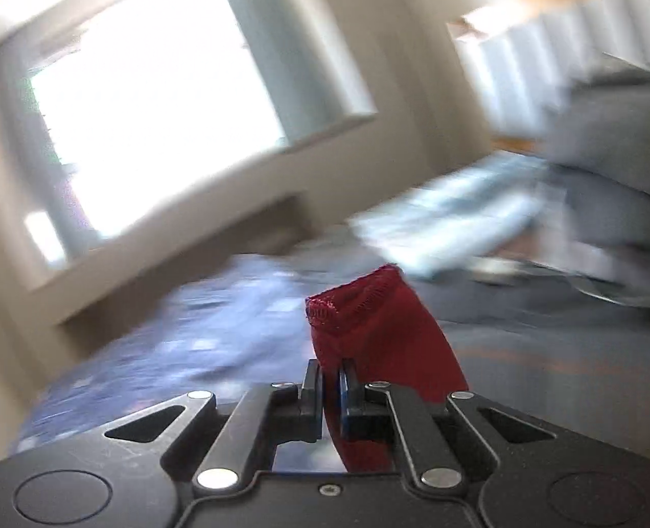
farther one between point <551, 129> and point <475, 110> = point <475, 110>
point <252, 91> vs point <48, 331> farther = point <252, 91>
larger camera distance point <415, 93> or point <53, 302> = point <415, 93>
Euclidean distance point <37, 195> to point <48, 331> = 0.8m
